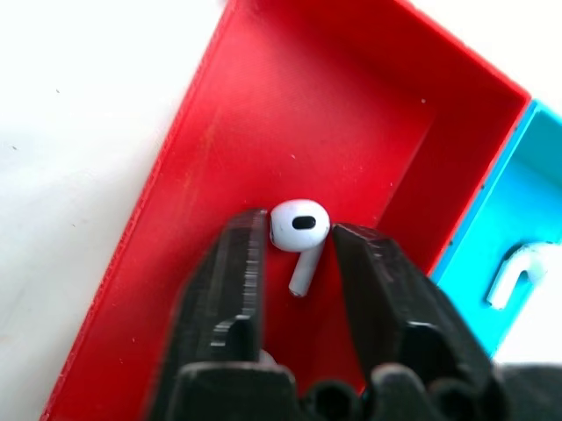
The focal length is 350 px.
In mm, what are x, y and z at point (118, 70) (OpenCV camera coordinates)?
(-38, -33, 83)

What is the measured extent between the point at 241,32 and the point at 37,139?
56mm

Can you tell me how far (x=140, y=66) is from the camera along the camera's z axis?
0.274 ft

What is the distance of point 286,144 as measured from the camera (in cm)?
9.6

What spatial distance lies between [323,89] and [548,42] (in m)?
0.078

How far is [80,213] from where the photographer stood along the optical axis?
0.284ft

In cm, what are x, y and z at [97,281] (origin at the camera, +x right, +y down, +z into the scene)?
(-4.6, 1.9, 9.0)

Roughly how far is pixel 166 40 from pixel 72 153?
1.40 inches

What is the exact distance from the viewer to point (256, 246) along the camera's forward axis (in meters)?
0.077

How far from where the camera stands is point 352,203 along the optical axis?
10.4cm

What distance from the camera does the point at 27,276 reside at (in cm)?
8.6

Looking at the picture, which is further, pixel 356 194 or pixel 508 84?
pixel 356 194

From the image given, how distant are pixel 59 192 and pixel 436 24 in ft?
0.307

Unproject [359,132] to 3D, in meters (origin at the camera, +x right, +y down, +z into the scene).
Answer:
(0.024, -0.022, 0.100)

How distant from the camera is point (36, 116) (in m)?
0.081

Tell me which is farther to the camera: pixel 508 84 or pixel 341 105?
pixel 341 105

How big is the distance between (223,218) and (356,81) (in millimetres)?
53

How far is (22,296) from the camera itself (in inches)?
3.42

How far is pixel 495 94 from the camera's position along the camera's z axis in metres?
0.079
